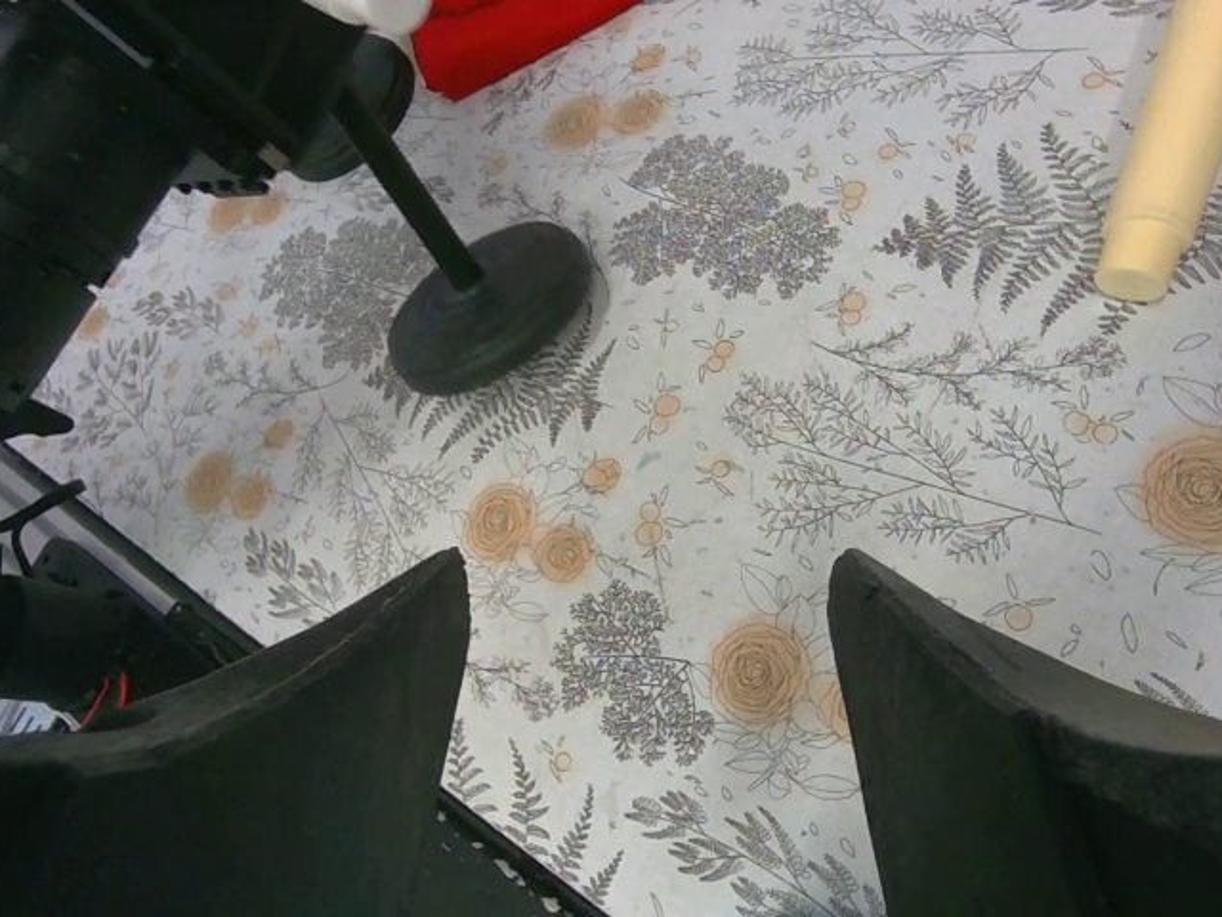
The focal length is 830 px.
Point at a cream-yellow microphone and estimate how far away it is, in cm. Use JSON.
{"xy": [1135, 253], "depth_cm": 29.5}
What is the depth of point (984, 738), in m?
0.079
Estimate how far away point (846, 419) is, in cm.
34.5
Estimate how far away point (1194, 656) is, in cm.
26.8
